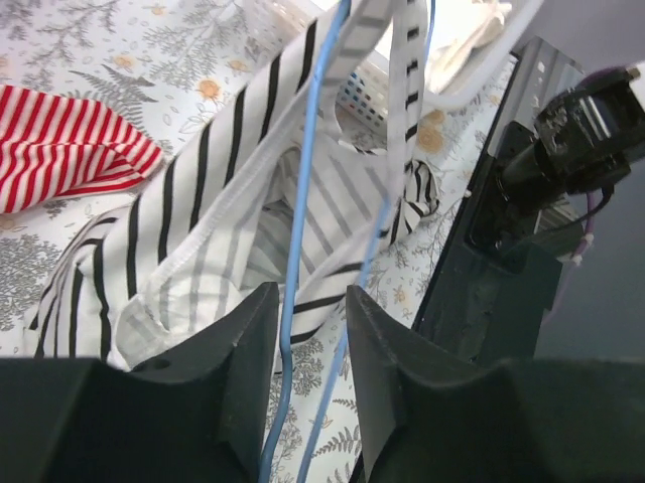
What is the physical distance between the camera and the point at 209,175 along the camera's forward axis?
0.231 meters

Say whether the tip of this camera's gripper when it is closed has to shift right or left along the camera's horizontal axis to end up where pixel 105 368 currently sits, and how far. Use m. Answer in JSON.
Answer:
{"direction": "left", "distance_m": 0.016}

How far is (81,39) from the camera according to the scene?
0.366 meters

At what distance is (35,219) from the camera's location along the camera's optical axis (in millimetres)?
298

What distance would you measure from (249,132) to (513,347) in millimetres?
318

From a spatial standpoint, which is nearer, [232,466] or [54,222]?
[232,466]

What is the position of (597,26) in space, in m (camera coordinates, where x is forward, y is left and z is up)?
(0.536, -0.388, 0.300)

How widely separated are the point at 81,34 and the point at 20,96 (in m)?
0.120

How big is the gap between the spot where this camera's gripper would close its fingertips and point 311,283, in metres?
0.094

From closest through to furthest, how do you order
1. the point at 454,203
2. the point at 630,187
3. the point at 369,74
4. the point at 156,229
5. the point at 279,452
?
the point at 156,229 < the point at 279,452 < the point at 369,74 < the point at 454,203 < the point at 630,187

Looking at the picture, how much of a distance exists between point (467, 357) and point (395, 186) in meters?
0.205

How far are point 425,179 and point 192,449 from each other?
0.376 m

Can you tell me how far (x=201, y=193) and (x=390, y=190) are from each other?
0.373 feet

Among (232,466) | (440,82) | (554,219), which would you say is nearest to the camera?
(232,466)

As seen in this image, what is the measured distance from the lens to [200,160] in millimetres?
225

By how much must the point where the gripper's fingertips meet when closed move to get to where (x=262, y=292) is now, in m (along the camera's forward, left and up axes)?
(-0.021, 0.016, 0.003)

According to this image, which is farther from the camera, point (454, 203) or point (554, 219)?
point (554, 219)

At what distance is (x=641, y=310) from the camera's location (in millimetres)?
442

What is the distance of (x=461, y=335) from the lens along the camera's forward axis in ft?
1.202

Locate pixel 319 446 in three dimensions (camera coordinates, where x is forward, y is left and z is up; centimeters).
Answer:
(29.7, -0.4, -15.2)

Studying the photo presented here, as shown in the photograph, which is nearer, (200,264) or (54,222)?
(200,264)

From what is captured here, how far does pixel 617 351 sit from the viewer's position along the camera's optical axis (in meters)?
0.411

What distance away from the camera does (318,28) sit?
0.209 m

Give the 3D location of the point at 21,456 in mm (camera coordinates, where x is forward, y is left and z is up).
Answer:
(28, 21, -15)

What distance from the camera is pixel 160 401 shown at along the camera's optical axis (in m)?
0.042

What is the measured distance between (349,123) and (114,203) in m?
0.244

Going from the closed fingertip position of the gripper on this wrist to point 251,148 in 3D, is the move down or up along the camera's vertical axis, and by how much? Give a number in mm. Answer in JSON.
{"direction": "up", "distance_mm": 75}
